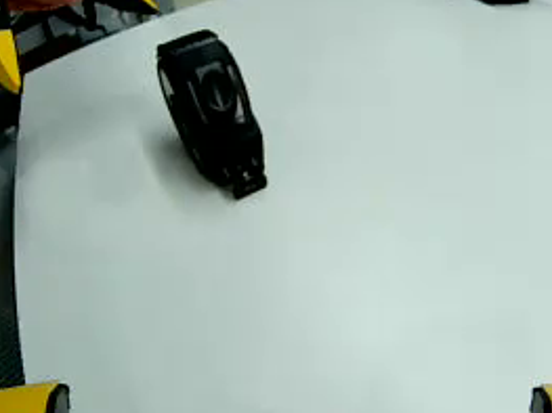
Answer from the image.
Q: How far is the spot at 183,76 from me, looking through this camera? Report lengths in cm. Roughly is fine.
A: 26 centimetres
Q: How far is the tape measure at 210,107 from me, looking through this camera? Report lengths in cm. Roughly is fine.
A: 26 centimetres
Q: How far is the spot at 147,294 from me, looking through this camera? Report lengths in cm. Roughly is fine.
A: 24 centimetres
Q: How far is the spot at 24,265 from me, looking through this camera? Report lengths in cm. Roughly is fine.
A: 26 centimetres
